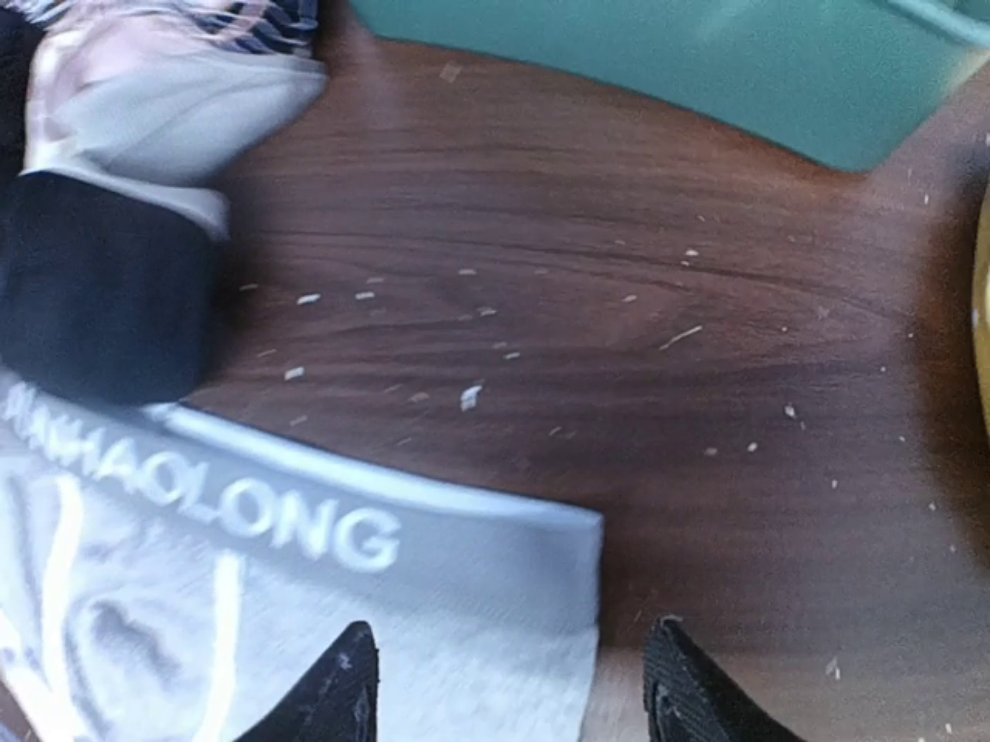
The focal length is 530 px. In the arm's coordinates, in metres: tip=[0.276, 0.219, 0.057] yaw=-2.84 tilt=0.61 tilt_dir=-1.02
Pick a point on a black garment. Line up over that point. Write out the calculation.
Black garment: pixel (109, 274)
Spot straight below the gripper: (541, 590)
Offset right in the image: about -0.124 m
Offset up in the image: about 0.092 m
Image right, in the arm's axes = (cos(yaw), sin(yaw)) = (cos(-2.84), sin(-2.84)) = (-0.955, -0.297)
Image up, in the arm's axes = (-sin(yaw), cos(yaw)) = (0.297, -0.955)
Move = offset right * image right + offset up * image up = -0.124 * (-0.955, -0.297) + 0.092 * (0.297, -0.955) = (0.146, -0.051) m
Goal = tip + move = (0.276, 0.219) + (0.146, -0.051) = (0.422, 0.168) m
Length of the move = sqrt(0.146^2 + (-0.051)^2) = 0.155 m
Already lined up (within 0.02 m)? 0.155 >= 0.02, so no
